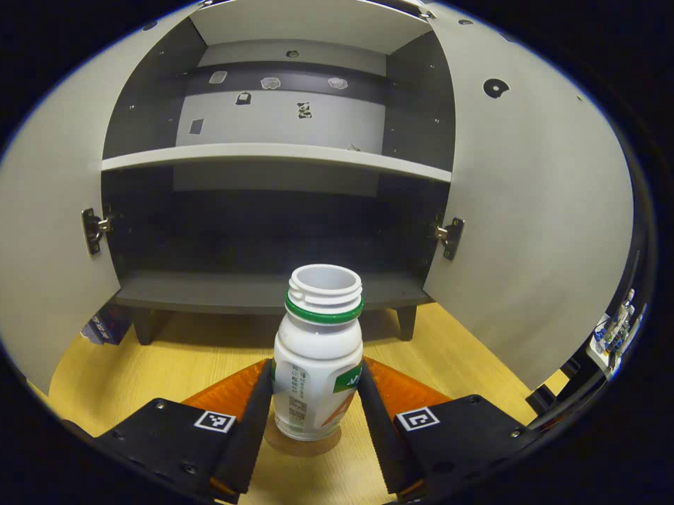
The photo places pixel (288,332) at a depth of 0.10 m.
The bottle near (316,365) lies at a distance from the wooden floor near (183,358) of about 0.30 m.
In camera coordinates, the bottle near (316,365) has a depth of 0.10 m.
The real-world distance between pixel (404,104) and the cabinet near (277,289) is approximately 0.49 m.
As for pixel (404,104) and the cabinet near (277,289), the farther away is pixel (404,104).
